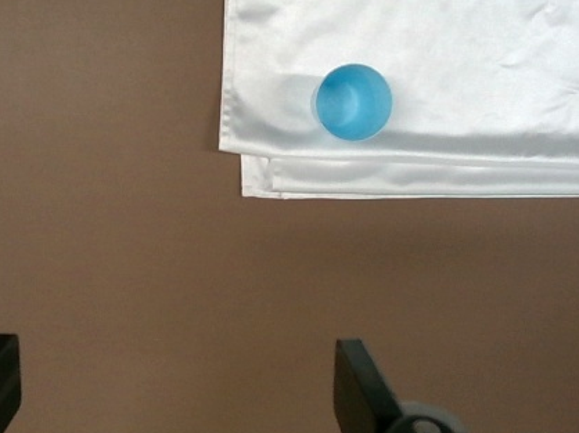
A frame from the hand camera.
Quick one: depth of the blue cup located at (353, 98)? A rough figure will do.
21 inches
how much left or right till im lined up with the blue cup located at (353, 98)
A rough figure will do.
6 inches right
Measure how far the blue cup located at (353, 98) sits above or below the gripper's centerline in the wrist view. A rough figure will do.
4 inches up
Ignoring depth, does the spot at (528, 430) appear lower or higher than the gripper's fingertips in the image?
lower
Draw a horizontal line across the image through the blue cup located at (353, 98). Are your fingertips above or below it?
below
